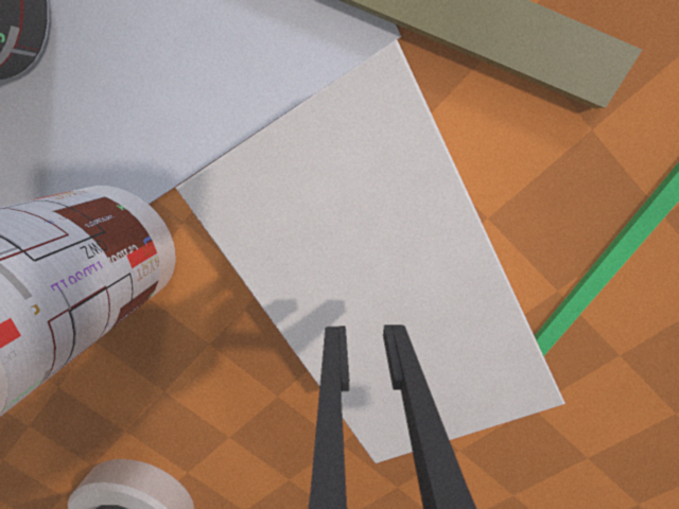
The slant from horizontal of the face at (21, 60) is 90°.
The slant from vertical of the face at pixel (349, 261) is 90°.
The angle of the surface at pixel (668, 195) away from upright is 90°.
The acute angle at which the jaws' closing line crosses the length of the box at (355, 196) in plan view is 60°.
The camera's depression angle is 68°.
